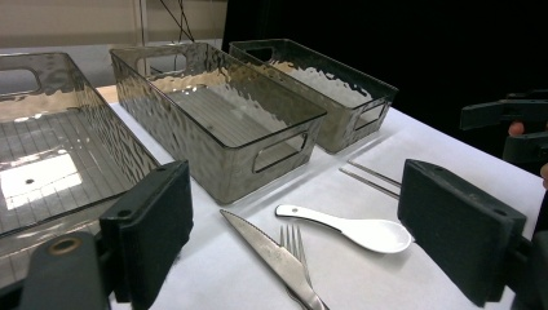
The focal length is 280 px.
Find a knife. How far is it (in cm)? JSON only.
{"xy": [277, 256], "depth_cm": 25.0}
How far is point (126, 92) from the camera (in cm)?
37.4
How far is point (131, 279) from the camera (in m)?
0.065
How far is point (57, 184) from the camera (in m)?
0.271
